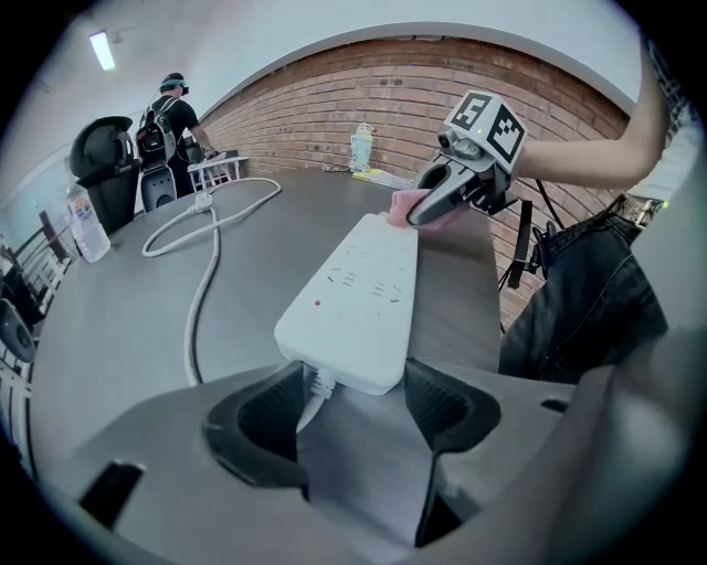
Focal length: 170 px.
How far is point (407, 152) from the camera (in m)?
0.613
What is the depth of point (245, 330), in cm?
12.2
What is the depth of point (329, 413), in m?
0.089
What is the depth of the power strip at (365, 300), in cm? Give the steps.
Physical size: about 8.3 cm
Opposite edges: (314, 276), (411, 322)
Apparent size = sqrt((411 - 314)^2 + (322 - 276)^2) = 107 px
Distance = focal length * physical size / apparent size = 170 * 8.3 / 107 = 13.2 cm
